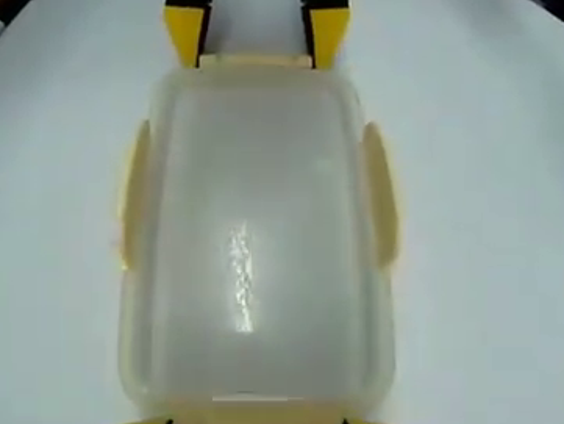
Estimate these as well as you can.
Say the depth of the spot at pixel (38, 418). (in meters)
0.096 meters
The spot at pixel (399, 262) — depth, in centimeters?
14.1 centimeters
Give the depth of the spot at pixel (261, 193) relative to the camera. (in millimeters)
149 millimeters
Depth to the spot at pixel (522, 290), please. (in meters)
0.142 meters
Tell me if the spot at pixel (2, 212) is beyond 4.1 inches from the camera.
yes
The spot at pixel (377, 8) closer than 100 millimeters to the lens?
no
